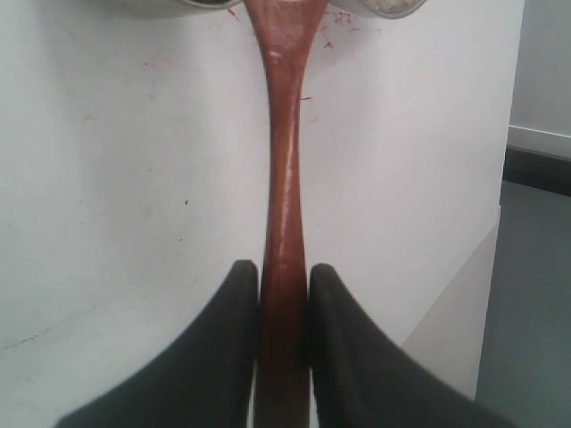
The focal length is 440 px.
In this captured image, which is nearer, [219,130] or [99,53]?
[99,53]

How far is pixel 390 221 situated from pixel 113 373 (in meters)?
0.312

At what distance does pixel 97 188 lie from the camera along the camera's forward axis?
0.228 m

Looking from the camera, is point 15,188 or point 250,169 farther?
point 250,169

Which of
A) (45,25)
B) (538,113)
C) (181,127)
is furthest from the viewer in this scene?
(538,113)

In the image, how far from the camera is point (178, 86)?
248mm

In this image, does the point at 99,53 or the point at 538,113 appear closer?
the point at 99,53

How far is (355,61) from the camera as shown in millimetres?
361

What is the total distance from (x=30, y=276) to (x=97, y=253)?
0.033 metres

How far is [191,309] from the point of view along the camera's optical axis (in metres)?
0.295

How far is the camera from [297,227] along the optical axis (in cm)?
10.8

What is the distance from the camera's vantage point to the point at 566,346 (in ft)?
3.442

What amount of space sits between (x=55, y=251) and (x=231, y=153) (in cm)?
11.7

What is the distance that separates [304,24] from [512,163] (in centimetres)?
113.1

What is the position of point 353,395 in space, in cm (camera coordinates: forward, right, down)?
(6.4, 1.0, 2.9)

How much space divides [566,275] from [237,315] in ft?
3.713

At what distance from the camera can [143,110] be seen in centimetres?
23.6

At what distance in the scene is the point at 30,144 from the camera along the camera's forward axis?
0.201 m

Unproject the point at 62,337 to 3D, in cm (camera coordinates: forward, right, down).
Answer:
(23.3, -11.7, 7.6)

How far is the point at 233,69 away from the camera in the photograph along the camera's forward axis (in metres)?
0.272

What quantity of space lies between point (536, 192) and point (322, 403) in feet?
3.666

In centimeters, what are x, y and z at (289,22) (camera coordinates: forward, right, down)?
(11.2, 0.1, -4.3)

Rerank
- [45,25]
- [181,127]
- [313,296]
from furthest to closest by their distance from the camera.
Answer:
[181,127] → [45,25] → [313,296]
